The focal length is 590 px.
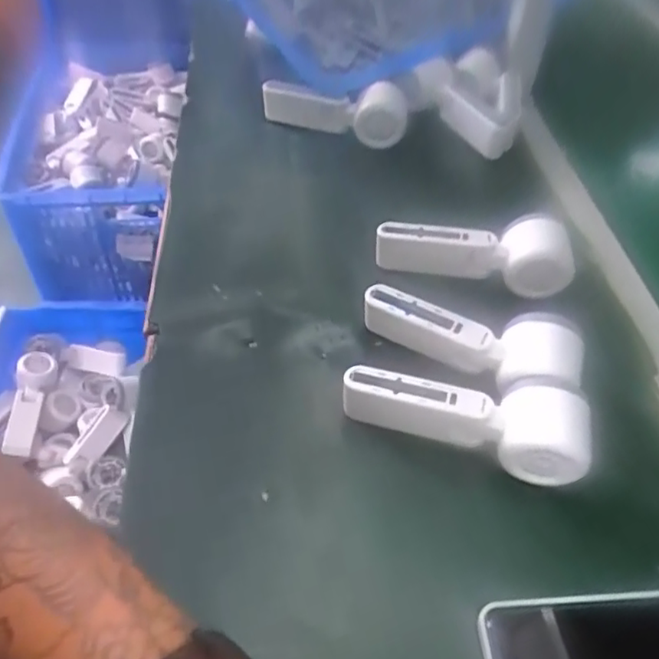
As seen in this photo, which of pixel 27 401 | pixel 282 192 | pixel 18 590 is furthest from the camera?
pixel 27 401

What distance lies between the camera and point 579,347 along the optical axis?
0.427 meters

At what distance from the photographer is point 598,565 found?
397 millimetres

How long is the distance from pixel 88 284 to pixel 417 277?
0.799m

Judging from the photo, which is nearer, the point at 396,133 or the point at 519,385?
the point at 519,385

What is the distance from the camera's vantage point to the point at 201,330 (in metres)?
0.487

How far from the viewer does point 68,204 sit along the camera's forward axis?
3.242 feet

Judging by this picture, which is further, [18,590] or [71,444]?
[71,444]

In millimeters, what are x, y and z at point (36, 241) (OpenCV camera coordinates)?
(-532, -159, 1078)

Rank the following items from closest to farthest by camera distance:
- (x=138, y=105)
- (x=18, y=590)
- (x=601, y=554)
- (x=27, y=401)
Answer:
(x=18, y=590)
(x=601, y=554)
(x=27, y=401)
(x=138, y=105)

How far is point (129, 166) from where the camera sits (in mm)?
1015

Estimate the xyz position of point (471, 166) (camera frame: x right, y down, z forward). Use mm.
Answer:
(176, -202, 736)

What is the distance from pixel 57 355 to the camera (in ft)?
2.981

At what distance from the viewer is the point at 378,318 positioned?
46.2 centimetres

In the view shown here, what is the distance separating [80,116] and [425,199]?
664 mm

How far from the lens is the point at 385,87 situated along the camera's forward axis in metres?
0.622

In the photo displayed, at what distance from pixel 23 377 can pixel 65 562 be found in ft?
2.165

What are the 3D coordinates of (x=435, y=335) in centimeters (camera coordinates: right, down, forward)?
(7.9, 0.4, 44.0)

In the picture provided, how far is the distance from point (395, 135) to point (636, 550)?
475 mm

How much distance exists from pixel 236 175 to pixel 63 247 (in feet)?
1.885

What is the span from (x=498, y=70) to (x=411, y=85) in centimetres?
12.5

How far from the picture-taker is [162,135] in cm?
106.0
